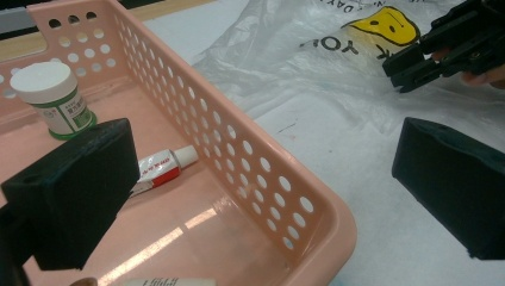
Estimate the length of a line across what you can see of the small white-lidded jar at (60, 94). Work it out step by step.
True size ≈ 3.5 cm
Edges: (37, 110), (76, 83)
Size in the image = √((76 - 37)² + (110 - 83)²) = 47 px
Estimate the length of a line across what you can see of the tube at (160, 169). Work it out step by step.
True size ≈ 2.4 cm
Edges: (154, 153), (166, 182)
Size in the image = √((166 - 154)² + (182 - 153)²) = 31 px
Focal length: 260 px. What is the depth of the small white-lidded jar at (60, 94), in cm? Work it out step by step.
Depth = focal length × true size / size in the image = 260 × 3.5 / 47 = 19.4 cm
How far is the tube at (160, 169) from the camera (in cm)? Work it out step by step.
Depth = focal length × true size / size in the image = 260 × 2.4 / 31 = 20.1 cm
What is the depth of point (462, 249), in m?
0.18
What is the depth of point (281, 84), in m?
0.29
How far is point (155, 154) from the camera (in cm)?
19.9
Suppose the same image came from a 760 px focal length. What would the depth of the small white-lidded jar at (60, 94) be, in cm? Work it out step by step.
Depth = focal length × true size / size in the image = 760 × 3.5 / 47 = 56.6 cm
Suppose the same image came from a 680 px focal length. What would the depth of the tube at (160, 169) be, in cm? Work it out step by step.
Depth = focal length × true size / size in the image = 680 × 2.4 / 31 = 52.6 cm
